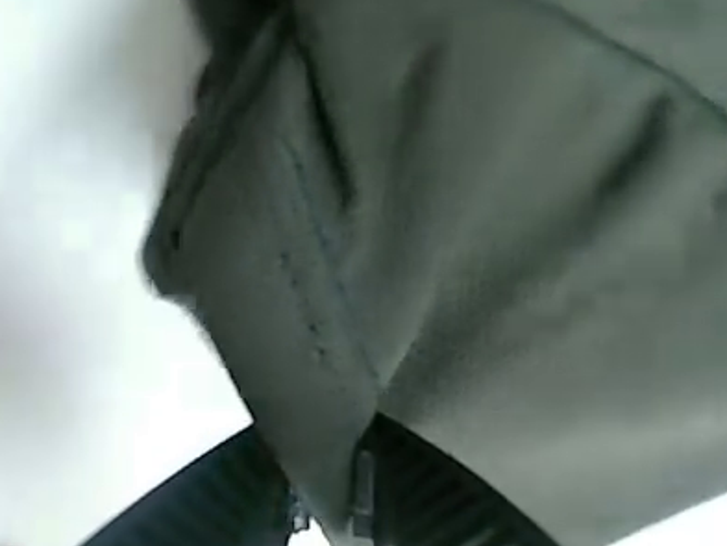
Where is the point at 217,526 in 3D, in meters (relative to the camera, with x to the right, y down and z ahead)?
(-0.018, 0.032, 0.103)

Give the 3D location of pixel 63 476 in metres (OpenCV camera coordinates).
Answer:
(-0.057, 0.039, 0.159)

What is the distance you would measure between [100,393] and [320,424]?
4.7cm

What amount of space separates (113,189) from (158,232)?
0.01 m

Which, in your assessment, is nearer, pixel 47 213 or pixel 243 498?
pixel 243 498

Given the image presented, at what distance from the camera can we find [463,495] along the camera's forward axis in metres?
0.11

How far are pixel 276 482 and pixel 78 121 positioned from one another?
0.222ft

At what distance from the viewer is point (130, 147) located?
139 millimetres

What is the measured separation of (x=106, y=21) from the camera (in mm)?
133

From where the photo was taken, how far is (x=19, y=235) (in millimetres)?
144

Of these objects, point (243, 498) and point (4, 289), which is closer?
point (243, 498)

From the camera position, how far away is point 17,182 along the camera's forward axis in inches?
5.54

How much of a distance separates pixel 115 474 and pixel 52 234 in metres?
0.05

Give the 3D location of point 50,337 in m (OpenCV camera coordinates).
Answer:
(-0.056, 0.012, 0.150)

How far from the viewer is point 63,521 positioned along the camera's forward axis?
0.533 feet

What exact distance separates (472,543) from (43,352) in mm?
90

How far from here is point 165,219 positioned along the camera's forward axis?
0.14 meters

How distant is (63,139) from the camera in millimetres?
139

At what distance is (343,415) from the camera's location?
133mm
